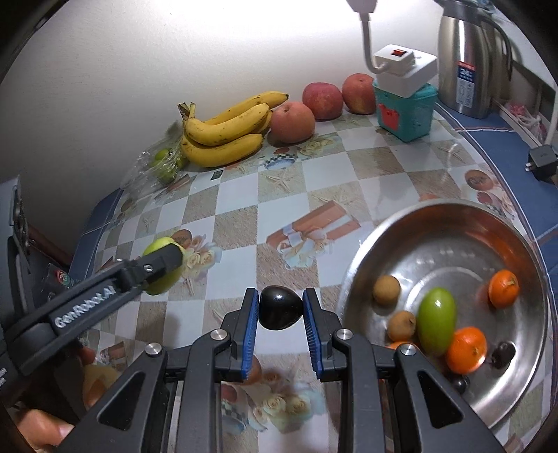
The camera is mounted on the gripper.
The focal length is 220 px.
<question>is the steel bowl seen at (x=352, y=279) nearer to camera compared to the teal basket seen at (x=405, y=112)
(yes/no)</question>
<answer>yes</answer>
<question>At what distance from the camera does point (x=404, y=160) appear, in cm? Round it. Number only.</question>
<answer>24</answer>
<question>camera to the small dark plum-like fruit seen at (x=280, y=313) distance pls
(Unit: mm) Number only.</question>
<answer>112</answer>
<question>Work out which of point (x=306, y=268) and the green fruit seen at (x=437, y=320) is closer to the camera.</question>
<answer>green fruit seen at (x=437, y=320)</answer>
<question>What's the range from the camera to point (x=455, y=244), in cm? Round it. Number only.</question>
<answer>17</answer>
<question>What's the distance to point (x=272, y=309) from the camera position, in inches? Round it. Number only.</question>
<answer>4</answer>
